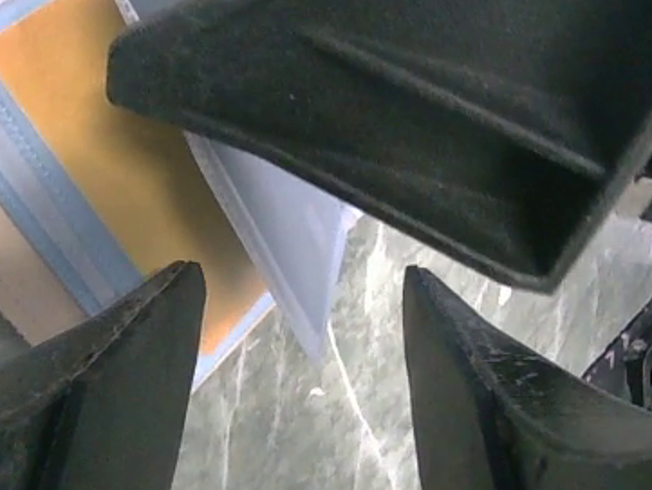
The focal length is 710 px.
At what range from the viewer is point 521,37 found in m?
0.10

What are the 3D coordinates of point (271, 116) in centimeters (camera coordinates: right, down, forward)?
(-0.9, -2.1, 11.3)

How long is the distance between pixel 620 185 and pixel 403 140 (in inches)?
1.30

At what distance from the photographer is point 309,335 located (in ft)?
0.50

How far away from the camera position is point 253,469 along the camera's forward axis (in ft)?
0.67

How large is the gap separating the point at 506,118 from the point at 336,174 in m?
0.03

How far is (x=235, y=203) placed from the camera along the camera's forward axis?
0.449 ft

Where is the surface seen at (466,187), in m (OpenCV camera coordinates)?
(0.023, -0.009, 0.113)

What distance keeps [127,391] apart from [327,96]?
53 mm

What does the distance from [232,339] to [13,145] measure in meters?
0.07

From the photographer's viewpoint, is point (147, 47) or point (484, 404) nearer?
point (484, 404)

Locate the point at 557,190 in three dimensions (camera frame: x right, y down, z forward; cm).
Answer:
(3.5, -0.8, 10.7)

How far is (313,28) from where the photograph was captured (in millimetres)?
103

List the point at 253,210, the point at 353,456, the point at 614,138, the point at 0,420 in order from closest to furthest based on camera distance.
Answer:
1. the point at 0,420
2. the point at 614,138
3. the point at 253,210
4. the point at 353,456

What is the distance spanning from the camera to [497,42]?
0.324 feet

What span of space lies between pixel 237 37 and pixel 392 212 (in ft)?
0.12

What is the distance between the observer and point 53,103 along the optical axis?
0.15 meters

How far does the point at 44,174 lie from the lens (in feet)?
0.49

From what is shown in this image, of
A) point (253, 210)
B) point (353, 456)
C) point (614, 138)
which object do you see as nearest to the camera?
point (614, 138)

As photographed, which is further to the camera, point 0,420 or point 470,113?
point 470,113

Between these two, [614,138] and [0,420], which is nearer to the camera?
[0,420]

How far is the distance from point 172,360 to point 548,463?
78 millimetres

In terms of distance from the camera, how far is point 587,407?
3.20 inches
